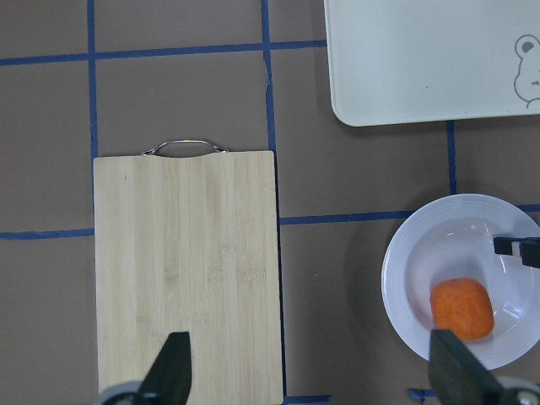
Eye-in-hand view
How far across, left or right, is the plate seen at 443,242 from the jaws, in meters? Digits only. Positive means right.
0.212

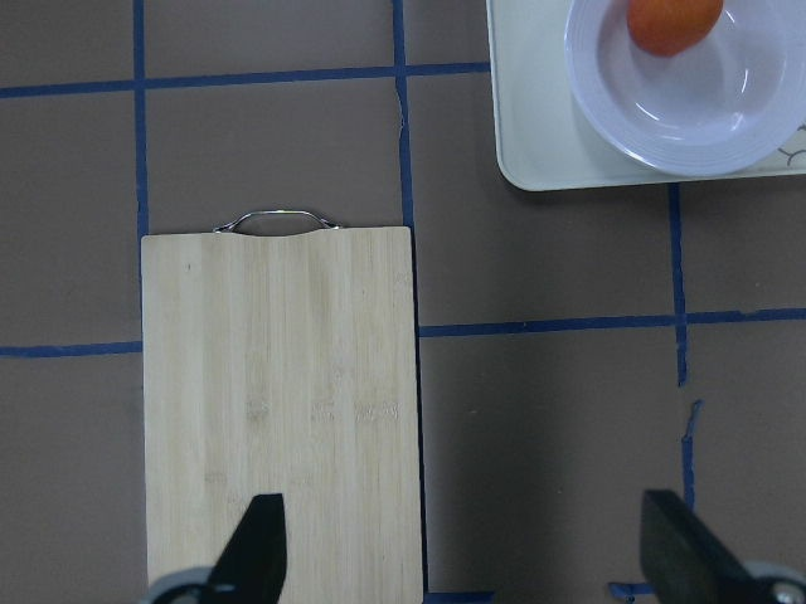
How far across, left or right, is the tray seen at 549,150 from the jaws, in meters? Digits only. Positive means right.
0.116

